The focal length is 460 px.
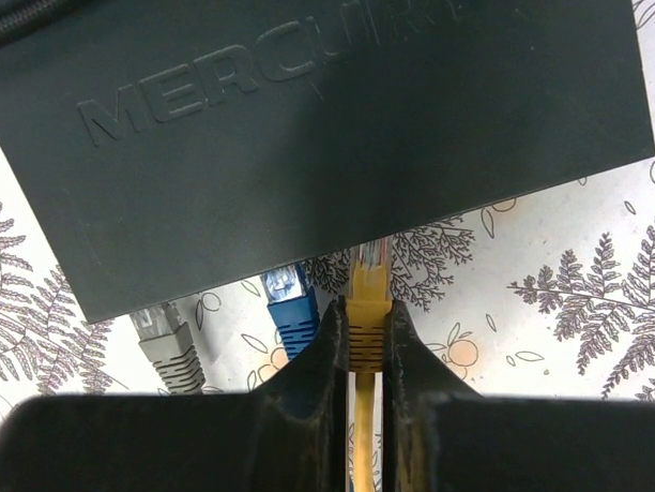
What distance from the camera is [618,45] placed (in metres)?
0.099

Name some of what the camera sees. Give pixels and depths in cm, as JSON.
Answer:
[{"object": "blue plug", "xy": [288, 302], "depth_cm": 13.0}, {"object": "yellow plug", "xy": [367, 302], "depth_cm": 12.5}, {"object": "switch", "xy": [338, 131], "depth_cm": 11.4}, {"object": "grey plug", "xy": [166, 340], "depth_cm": 14.6}]

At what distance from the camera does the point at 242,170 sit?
12.0cm

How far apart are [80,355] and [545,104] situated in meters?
0.170

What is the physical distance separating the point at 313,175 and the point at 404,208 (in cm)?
2.4

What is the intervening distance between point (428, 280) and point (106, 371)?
0.392 feet

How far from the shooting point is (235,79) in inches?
4.51

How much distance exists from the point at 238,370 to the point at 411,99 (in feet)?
0.357

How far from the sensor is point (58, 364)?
17.5cm

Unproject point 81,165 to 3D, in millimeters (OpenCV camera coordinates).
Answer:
(-63, -21, 125)

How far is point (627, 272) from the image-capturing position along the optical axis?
0.137 metres

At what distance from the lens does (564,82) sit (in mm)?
103

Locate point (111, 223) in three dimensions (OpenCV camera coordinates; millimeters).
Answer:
(-57, -6, 128)

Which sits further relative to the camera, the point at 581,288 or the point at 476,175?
the point at 581,288

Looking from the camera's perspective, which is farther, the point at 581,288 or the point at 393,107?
the point at 581,288

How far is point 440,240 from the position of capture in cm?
14.3

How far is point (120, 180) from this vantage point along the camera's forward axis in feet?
0.410
